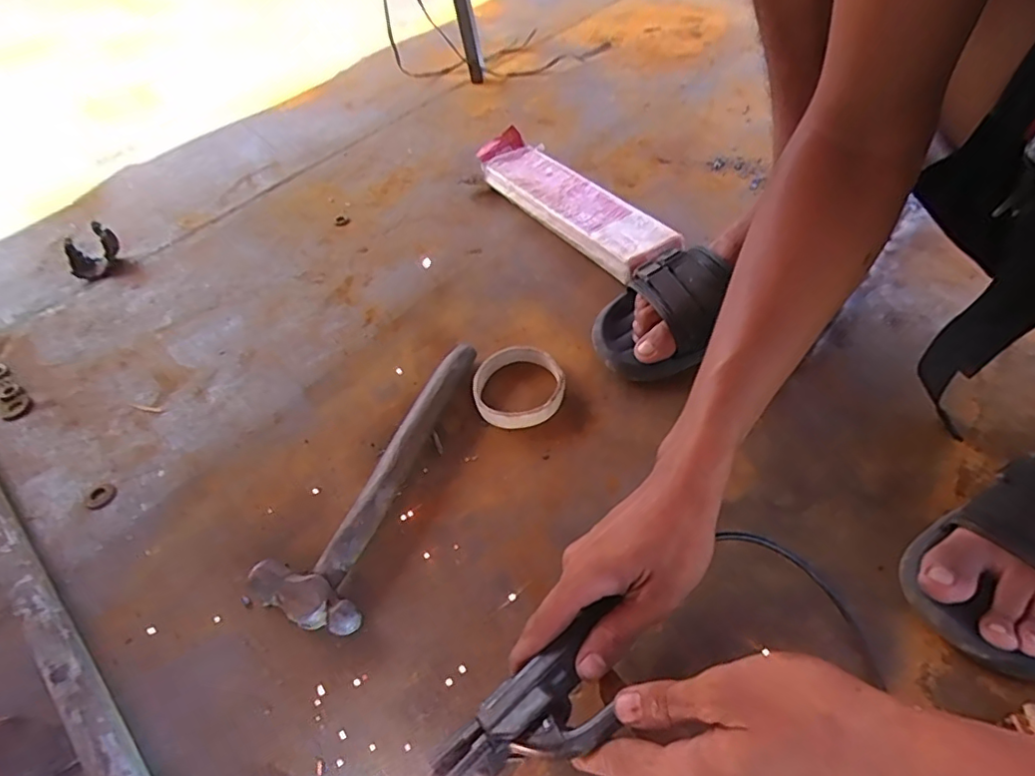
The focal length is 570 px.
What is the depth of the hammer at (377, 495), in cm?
49.9
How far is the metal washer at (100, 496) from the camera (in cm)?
51.5
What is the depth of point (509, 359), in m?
0.542
